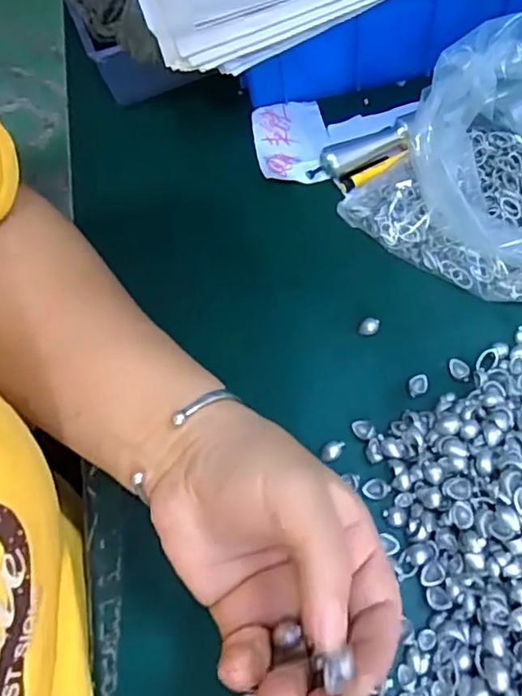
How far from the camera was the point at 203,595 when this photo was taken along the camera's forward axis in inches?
10.26

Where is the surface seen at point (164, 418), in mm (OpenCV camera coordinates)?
(-38, 27, 263)

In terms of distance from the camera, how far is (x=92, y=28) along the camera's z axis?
414 mm

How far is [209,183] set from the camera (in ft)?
1.277

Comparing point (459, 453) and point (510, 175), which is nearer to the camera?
point (459, 453)

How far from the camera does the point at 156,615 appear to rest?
0.301m

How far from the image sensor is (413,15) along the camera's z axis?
13.80 inches

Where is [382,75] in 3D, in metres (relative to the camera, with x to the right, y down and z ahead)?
(0.089, -0.201, 0.401)

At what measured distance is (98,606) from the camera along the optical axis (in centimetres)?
31.0

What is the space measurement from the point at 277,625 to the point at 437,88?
28.7cm

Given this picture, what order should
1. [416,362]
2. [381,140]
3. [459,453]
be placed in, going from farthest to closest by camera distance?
[381,140] > [416,362] > [459,453]

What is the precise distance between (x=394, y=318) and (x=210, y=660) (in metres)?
0.191

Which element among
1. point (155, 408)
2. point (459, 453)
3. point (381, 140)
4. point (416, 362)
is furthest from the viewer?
point (381, 140)

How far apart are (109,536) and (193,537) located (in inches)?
3.24

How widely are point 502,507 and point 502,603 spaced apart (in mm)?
39

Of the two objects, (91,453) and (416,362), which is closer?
(91,453)

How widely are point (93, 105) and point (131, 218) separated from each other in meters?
0.118

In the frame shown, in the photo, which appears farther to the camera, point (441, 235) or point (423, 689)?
point (441, 235)

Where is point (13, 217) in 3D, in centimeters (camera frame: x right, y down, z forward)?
(-11.5, -6.4, 29.2)

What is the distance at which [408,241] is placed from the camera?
1.145 feet

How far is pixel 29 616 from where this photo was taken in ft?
0.730

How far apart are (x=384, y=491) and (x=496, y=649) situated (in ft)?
0.264

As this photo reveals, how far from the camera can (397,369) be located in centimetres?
33.1
